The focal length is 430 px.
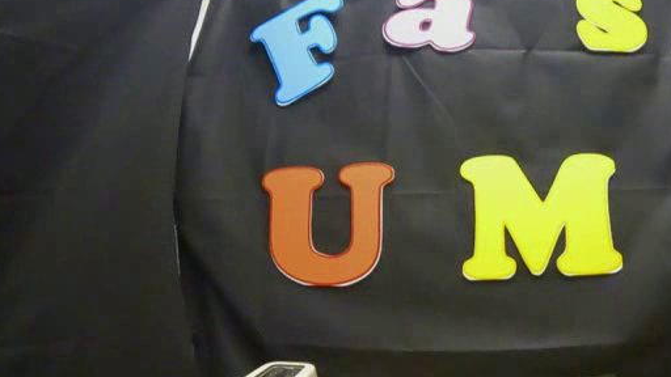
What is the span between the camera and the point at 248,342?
922mm

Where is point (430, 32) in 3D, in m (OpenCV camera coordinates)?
(0.196, -0.426, 0.921)

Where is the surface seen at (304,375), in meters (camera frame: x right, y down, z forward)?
(-0.078, 0.368, 0.688)

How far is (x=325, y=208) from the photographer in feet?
2.941

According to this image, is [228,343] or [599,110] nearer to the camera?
[599,110]

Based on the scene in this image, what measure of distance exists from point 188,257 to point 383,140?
0.564m

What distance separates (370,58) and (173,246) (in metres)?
0.673

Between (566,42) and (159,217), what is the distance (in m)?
1.035

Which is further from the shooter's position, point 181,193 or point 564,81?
point 181,193

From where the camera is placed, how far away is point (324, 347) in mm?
829

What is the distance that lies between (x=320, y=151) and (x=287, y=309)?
395mm

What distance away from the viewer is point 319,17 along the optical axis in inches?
40.65

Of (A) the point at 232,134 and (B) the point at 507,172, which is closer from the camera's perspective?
(B) the point at 507,172

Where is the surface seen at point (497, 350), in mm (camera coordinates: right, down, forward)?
(291, 351, 694)

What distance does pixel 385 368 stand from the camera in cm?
77.1

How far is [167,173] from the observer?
96.7 cm

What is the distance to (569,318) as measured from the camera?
656mm

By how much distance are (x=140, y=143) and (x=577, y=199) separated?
37.95 inches

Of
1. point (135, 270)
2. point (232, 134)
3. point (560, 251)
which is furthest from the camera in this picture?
point (232, 134)

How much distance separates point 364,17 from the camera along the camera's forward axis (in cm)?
98.8

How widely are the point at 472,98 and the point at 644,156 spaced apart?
39.2 centimetres

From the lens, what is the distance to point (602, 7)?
78.6cm

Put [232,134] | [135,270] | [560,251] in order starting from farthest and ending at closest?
[232,134] → [135,270] → [560,251]
